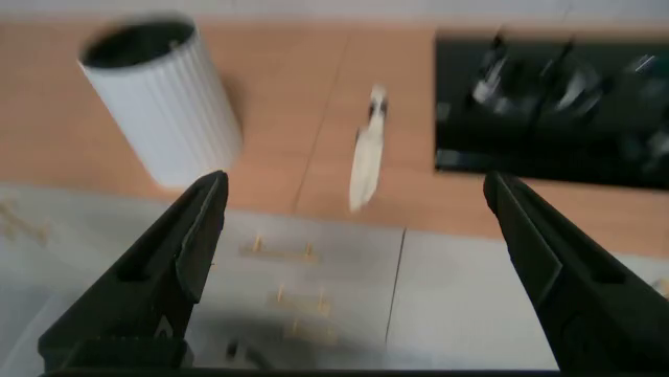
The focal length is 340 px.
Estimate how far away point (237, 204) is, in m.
0.487
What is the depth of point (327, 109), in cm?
58.8
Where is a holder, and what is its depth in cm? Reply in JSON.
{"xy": [162, 100], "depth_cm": 39.8}
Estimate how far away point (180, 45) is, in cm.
45.5
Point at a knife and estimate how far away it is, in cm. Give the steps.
Position in the image: (368, 152)
Opposite edges: (355, 147), (382, 151)
Span in the image = sqrt((382 - 355)^2 + (151 - 147)^2) = 27 px
Physical span ≈ 4.0 cm
Depth = focal length * physical span / span in the image = 340 * 4.0 / 27 = 50.4 cm
